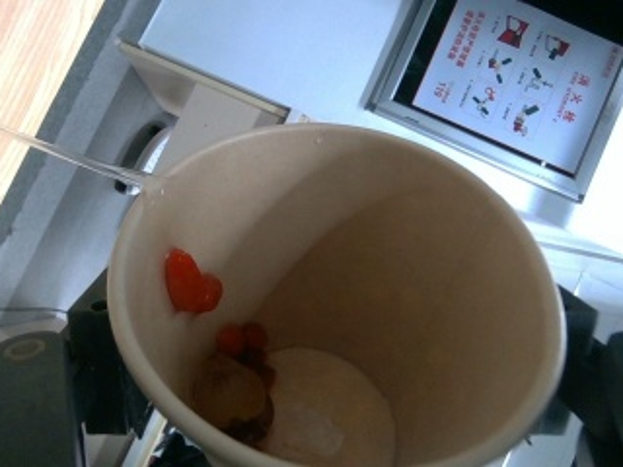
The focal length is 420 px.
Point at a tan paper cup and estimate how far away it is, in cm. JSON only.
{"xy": [366, 251], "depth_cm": 12.3}
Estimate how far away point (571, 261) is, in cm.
167.1
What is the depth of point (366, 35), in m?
1.476
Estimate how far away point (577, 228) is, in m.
1.436
